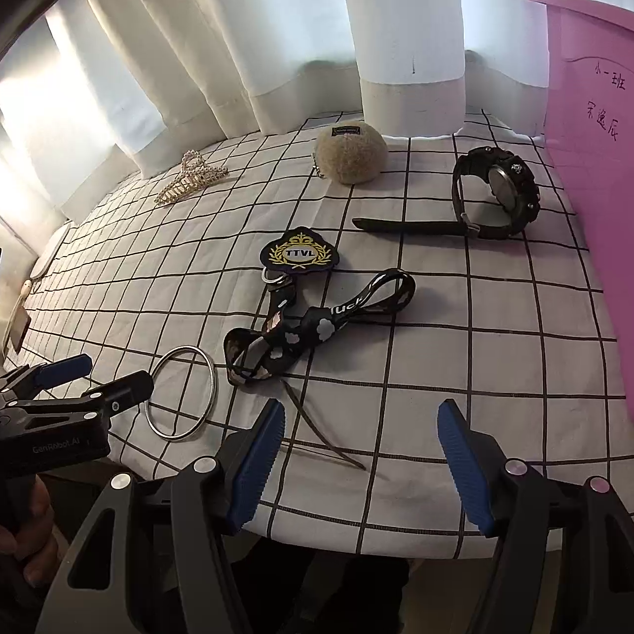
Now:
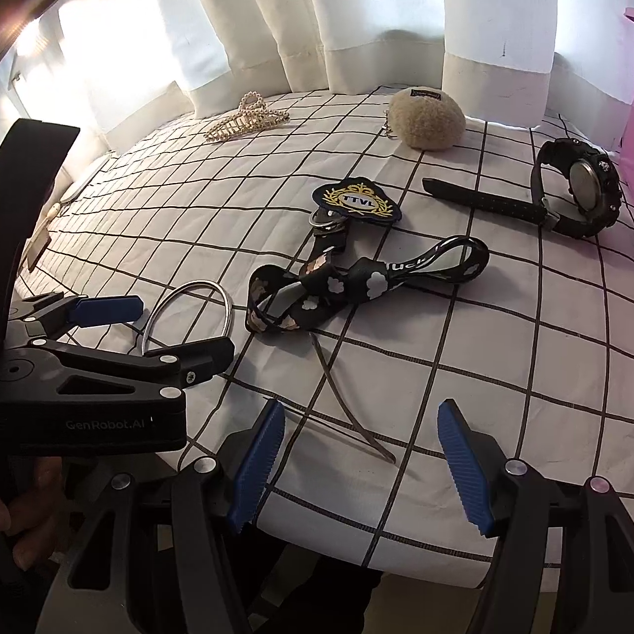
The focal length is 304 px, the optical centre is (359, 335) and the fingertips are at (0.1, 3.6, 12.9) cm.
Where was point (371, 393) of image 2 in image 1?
[338, 417]
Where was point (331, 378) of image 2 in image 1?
[304, 411]
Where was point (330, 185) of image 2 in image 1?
[274, 242]
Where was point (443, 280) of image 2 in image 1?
[381, 312]
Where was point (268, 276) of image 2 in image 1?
[238, 337]
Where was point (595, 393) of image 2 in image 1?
[535, 379]
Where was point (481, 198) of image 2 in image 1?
[407, 226]
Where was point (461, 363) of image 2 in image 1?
[406, 380]
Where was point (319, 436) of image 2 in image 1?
[302, 458]
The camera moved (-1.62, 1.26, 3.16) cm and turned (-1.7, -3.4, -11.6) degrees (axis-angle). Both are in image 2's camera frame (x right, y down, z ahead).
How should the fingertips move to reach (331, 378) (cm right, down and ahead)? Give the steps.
Same point in image 1: (304, 411)
Lens distortion: too large to triangulate
Depth: about 13.9 cm
Right of the camera = (x - centre x) * depth / focal length = (331 - 359) * 13.9 / 304 = -1.3 cm
Down from the camera = (y - centre y) * depth / focal length = (378 - 335) * 13.9 / 304 = 2.0 cm
Offset = (right, down, depth) - fingertips = (-1.3, 2.0, 13.9) - (0.1, 3.6, 12.9) = (-1.4, -1.6, 1.0) cm
Between the fingers? maybe
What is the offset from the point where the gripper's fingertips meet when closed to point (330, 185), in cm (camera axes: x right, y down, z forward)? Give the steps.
Same point in image 1: (274, 242)
Lens distortion: too large to triangulate
Depth: about 18.2 cm
Right of the camera: about -1.9 cm
Down from the camera: about -9.9 cm
Offset = (right, down, depth) - fingertips = (-1.9, -9.9, 18.2) - (0.1, 3.6, 12.9) = (-2.0, -13.5, 5.3) cm
Between the fingers? no
